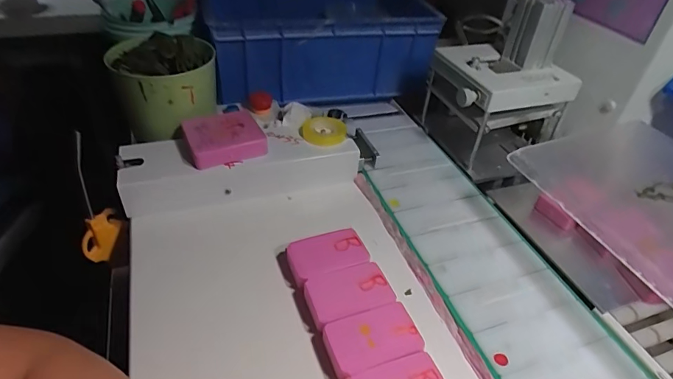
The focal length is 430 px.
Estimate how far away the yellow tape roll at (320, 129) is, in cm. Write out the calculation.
Endpoints: (299, 131), (347, 131)
Real size ≈ 5.5 cm
Apparent size = 347 - 299 = 48 px
Distance from the camera = focal length · real size / apparent size = 430 · 5.5 / 48 = 49.3 cm
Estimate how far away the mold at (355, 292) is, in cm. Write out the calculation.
Endpoints: (307, 307), (385, 277)
Real size ≈ 7.2 cm
Apparent size = √((385 - 307)² + (307 - 277)²) = 84 px
Distance from the camera = focal length · real size / apparent size = 430 · 7.2 / 84 = 36.9 cm
